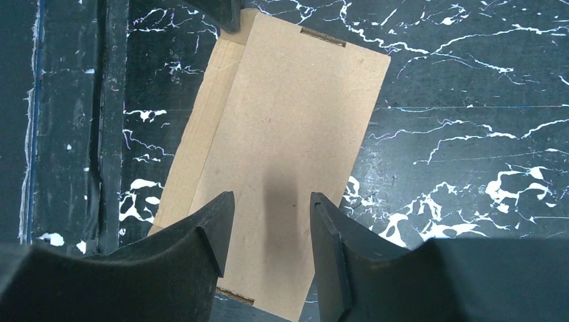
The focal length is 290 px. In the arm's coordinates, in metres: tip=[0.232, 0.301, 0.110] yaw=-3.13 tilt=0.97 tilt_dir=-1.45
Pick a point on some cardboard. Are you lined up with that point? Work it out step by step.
Cardboard: pixel (269, 147)
Spot straight below the gripper: (281, 196)
Gap right in the image ≈ -0.008 m
Gap up in the image ≈ 0.031 m
Image right, in the arm's axes = (cos(yaw), sin(yaw)) = (cos(-3.13), sin(-3.13)) = (-1.000, -0.012)
Image up, in the arm's axes = (-sin(yaw), cos(yaw)) = (0.012, -1.000)
Move = gap right × image right + gap up × image up = -0.008 × (-1.000, -0.012) + 0.031 × (0.012, -1.000) = (0.008, -0.031) m
New position = tip + move = (0.232, 0.301) + (0.008, -0.031) = (0.240, 0.270) m
Distance to move = √(0.008² + (-0.031)²) = 0.032 m
Lined up (within 0.02 m)? 0.032 ≥ 0.02, so no
